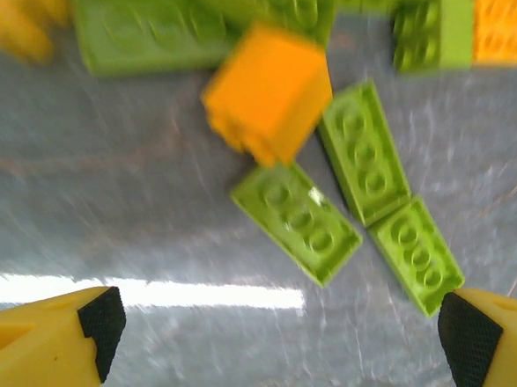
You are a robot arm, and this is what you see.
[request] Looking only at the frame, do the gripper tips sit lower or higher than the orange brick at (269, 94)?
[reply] lower
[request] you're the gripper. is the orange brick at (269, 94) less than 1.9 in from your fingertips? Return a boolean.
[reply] false
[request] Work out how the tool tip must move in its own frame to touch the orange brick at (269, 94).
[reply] left: 0.2 in, up: 1.8 in and forward: 2.2 in
